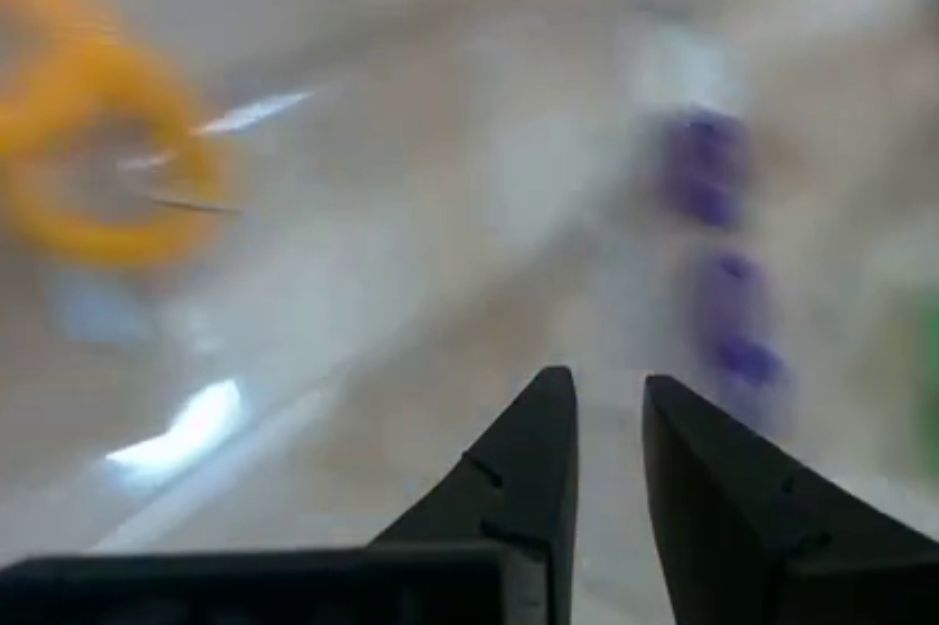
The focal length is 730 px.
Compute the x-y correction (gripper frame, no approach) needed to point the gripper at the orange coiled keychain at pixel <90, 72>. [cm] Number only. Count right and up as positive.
(-12, 4)
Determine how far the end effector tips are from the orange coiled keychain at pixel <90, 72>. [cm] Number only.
16
